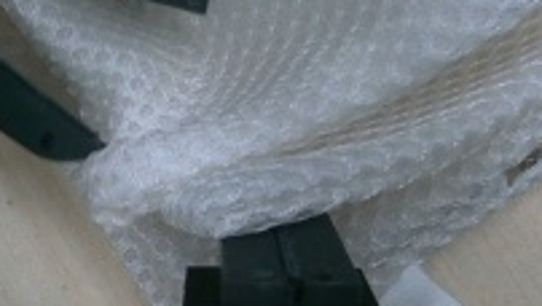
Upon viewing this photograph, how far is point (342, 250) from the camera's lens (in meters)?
0.074

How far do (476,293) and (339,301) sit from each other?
60 millimetres

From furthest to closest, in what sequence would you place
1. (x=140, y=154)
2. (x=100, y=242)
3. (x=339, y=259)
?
(x=100, y=242), (x=140, y=154), (x=339, y=259)

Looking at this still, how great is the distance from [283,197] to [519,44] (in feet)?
0.174

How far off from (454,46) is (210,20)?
43 mm

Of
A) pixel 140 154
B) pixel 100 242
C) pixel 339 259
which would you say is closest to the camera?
pixel 339 259

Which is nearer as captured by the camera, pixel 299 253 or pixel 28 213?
pixel 299 253

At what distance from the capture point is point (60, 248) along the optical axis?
0.116m

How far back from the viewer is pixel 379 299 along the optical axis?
0.340 ft

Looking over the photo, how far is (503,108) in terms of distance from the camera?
0.098 meters

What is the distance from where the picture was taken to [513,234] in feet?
0.391

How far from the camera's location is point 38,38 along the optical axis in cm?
10.6

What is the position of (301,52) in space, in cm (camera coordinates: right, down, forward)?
(0.5, -1.8, 10.8)

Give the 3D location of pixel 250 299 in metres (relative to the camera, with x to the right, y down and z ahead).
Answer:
(-0.002, 0.017, 0.067)

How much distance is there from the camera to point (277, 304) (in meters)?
0.067

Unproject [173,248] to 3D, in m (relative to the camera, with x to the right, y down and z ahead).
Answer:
(-0.017, 0.017, 0.100)

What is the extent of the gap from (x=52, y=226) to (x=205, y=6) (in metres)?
0.055

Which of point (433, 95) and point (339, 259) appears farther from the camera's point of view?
point (433, 95)

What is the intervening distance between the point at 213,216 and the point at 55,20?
0.052m

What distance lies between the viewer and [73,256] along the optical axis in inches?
4.55

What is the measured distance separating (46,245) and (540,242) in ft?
0.326

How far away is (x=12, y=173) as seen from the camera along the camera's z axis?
0.393 feet
